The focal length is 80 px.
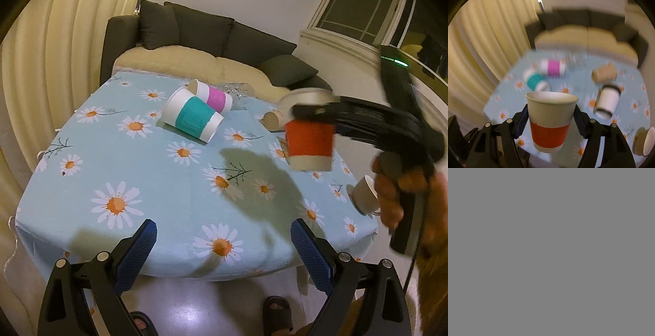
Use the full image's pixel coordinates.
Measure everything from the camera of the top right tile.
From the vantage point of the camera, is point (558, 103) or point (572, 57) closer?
point (558, 103)

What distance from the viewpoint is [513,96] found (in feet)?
1.004

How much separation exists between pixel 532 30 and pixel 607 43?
771mm

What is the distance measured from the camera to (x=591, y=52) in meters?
0.597

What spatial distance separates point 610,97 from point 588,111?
0.274 ft

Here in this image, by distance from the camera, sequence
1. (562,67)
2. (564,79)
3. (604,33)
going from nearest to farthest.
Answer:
(562,67)
(564,79)
(604,33)

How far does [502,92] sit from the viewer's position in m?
0.332

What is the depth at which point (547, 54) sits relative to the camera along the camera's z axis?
1.471 feet

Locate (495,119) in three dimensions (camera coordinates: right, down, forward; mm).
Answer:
(-227, 142, 250)

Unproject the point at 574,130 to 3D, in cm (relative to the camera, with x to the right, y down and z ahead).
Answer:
(6.8, 12.7, 19.2)

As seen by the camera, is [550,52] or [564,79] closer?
[564,79]

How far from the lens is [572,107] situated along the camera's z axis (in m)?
0.084

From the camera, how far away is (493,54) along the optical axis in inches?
24.76

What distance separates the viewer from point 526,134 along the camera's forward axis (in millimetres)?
206

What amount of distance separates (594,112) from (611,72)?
150 mm

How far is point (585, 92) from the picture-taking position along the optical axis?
0.850 ft

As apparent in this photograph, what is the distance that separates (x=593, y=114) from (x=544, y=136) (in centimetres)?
19.0

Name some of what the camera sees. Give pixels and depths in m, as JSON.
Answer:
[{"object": "black-and-white cup", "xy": [608, 98], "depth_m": 0.169}, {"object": "red cup", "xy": [550, 121], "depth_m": 0.077}]
